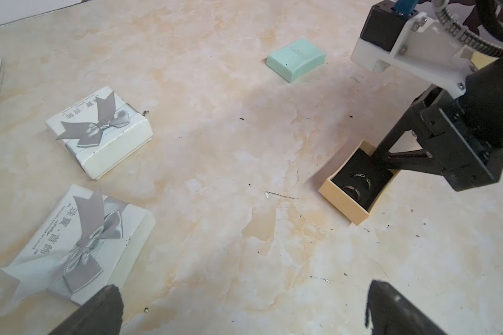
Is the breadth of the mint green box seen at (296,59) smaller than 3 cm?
no
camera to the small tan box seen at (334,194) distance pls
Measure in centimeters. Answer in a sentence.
In this image, the depth of the small tan box seen at (334,194) is roughly 25.9 cm.
